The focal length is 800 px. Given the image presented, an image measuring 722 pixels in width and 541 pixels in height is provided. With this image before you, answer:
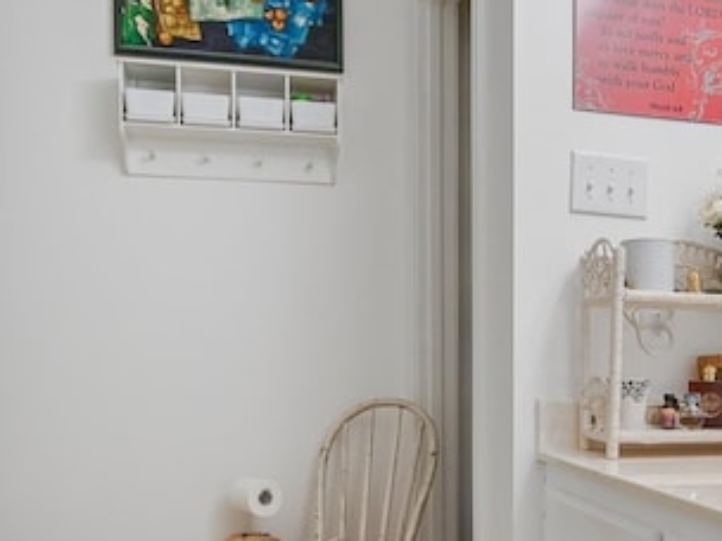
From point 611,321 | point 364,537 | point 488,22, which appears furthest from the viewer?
point 364,537

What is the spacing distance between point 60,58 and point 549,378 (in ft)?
5.78

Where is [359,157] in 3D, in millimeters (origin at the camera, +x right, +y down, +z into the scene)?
(11, -347, 2642)

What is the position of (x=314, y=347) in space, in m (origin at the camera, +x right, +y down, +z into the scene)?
(-0.14, 0.25, 2.58)

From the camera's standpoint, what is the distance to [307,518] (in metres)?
2.51

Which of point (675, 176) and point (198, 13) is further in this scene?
point (198, 13)

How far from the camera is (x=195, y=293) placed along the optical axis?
2.56 meters

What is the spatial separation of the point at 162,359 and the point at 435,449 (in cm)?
87

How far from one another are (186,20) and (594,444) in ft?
5.78

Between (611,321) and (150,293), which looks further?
(150,293)

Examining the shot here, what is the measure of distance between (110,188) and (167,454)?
31.7 inches

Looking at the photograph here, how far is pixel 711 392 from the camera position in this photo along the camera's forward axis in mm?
1591

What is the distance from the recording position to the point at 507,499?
5.26ft

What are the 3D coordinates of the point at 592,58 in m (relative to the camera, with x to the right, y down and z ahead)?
(0.48, -0.43, 1.66)

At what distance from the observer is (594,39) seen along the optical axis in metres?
1.67

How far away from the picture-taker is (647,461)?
139 cm

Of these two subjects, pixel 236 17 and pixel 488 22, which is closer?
pixel 488 22

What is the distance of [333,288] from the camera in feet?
8.54

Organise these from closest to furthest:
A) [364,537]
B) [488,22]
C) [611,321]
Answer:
[611,321] → [488,22] → [364,537]

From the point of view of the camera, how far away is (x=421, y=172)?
255cm

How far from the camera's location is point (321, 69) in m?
2.58

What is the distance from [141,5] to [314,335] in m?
1.06

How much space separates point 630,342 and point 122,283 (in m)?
1.55
